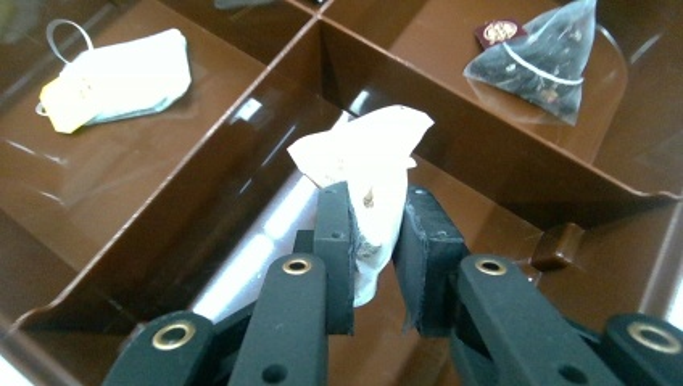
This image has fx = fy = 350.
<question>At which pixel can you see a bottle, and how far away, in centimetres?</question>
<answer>I can't answer that: there isn't a bottle in the photo.</answer>
<question>Locate a white tea bag and estimate the distance from the camera (centimetres).</question>
<answer><363, 151>, 9.5 cm</answer>
<question>Point to the dark pyramid tea bag, then give the depth in centimetres.</question>
<answer><538, 68>, 15.5 cm</answer>
<question>For this image, determine the depth of pixel <611, 20>. Tell me briefly.</question>
<answer>17.6 cm from the camera.</answer>
<question>Find a yellow tag and give the pixel.</question>
<answer><71, 105></answer>
<question>depth from camera for pixel <79, 153>
Tell me briefly.</question>
<answer>That's 15.3 cm.</answer>
